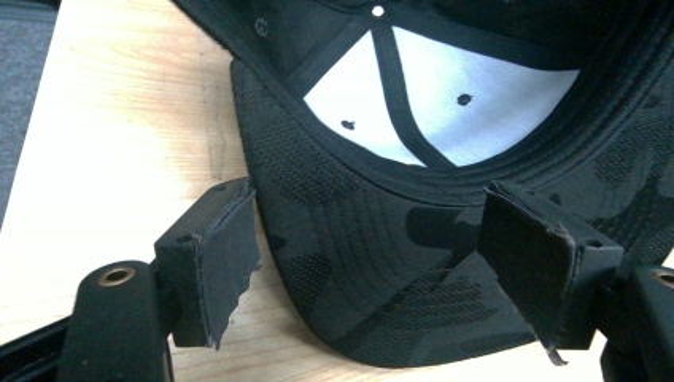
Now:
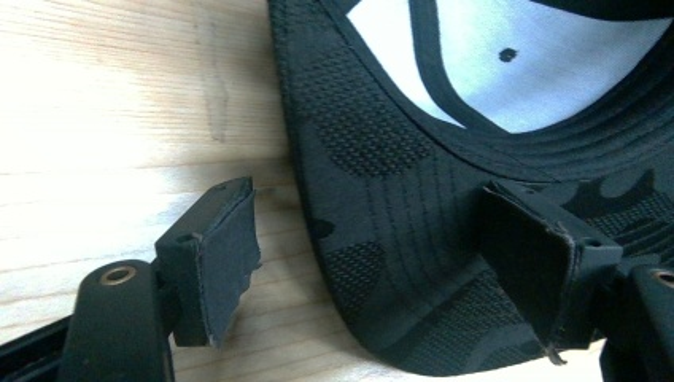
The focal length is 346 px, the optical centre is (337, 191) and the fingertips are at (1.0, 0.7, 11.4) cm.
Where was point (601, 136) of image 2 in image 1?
[517, 168]
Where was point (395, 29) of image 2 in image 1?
[367, 83]
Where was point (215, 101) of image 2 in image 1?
[215, 147]
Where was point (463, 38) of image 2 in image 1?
[427, 87]
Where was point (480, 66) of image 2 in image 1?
[442, 109]
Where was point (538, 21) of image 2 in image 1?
[488, 71]
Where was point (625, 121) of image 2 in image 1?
[537, 156]
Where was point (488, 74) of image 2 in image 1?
[448, 116]
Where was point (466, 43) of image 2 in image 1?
[430, 91]
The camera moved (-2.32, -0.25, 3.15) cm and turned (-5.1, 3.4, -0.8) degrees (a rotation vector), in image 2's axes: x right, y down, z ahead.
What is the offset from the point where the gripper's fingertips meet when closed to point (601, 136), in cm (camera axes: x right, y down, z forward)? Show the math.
In image 1: (517, 168)
Lens distortion: small
Corrected for the turn = (517, 168) rotated by (5.1, -3.4, 0.8) degrees = (494, 140)
Disparity in x = 494 - 601 = -107 px
Pixels from centre = 494 - 337 = 157 px
Depth = (focal length * move right - pixels from centre * move ahead) / disparity = (346 * (-2.32) - 157 * 3.15) / (-107) = (-802.72 - 494.55) / (-107) = -1297.27 / (-107) = 12.1 cm
Right of the camera ≈ 9.4 cm
Down from the camera ≈ -2.0 cm
Offset = (right, down, depth) - fingertips = (9.4, -2.0, 12.1) - (1.0, 0.7, 11.4) = (8.4, -2.7, 0.7) cm
If I closed now, would that point be between the fingertips? no
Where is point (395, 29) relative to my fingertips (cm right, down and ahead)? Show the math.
In image 1: (367, 83)
Lens distortion: small
Corrected for the turn = (367, 83) rotated by (5.1, -3.4, 0.8) degrees = (349, 49)
Disparity in x = 349 - 395 = -46 px
Pixels from centre = 349 - 337 = 12 px
Depth = (focal length * move right - pixels from centre * move ahead) / disparity = (346 * (-2.32) - 12 * 3.15) / (-46) = (-802.72 - 37.8) / (-46) = -840.52 / (-46) = 18.3 cm
Right of the camera = (x - centre x) * depth / focal length = (395 - 337) * 18.3 / 346 = 3.1 cm
Down from the camera = (y - centre y) * depth / focal length = (29 - 191) * 18.3 / 346 = -8.6 cm
Offset = (right, down, depth) - fingertips = (3.1, -8.6, 18.3) - (1.0, 0.7, 11.4) = (2.1, -9.3, 6.9) cm
If I closed now, would that point be between the fingertips? no
